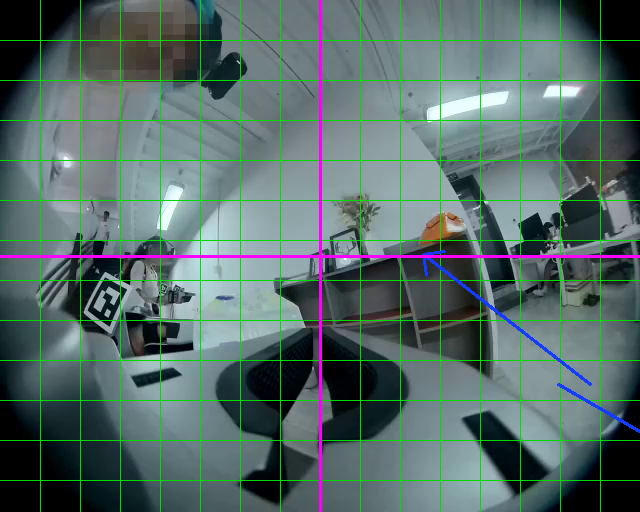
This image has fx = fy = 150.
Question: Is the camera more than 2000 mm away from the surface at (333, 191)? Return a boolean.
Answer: false

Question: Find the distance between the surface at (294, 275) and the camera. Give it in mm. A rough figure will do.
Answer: 907 mm

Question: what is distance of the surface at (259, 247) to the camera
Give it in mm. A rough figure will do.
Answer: 1123 mm

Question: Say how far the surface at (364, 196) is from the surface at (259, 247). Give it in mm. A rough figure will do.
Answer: 876 mm

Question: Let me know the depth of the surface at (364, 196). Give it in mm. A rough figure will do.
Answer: 549 mm

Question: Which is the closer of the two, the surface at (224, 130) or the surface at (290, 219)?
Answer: the surface at (290, 219)

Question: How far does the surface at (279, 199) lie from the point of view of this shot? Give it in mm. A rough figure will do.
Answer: 1066 mm

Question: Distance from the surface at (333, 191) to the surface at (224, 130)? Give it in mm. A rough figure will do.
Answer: 1603 mm

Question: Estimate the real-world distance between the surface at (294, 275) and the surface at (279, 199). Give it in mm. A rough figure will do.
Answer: 579 mm

